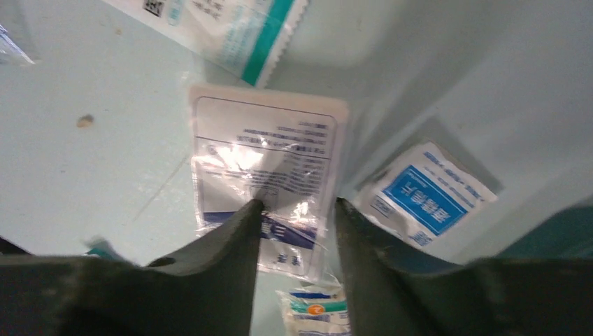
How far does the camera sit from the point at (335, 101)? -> 0.120 m
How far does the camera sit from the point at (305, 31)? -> 0.121 m
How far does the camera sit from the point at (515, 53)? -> 0.115 m
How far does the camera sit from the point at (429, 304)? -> 0.047 m
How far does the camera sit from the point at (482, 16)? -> 0.110 m
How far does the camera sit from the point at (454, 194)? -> 0.145 m
